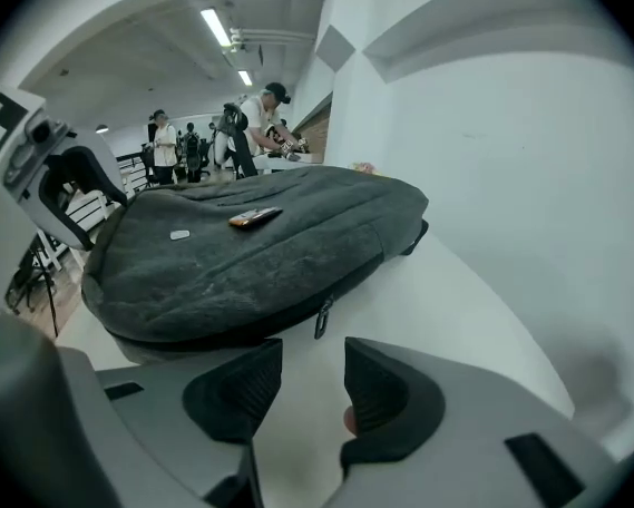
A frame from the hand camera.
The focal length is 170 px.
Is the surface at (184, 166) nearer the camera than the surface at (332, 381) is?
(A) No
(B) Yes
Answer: (A)
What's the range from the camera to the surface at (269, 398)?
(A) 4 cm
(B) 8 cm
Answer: (B)
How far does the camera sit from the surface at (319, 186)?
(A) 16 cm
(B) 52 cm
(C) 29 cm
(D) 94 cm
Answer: (C)
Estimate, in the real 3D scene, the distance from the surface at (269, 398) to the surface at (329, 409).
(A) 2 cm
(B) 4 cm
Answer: (B)
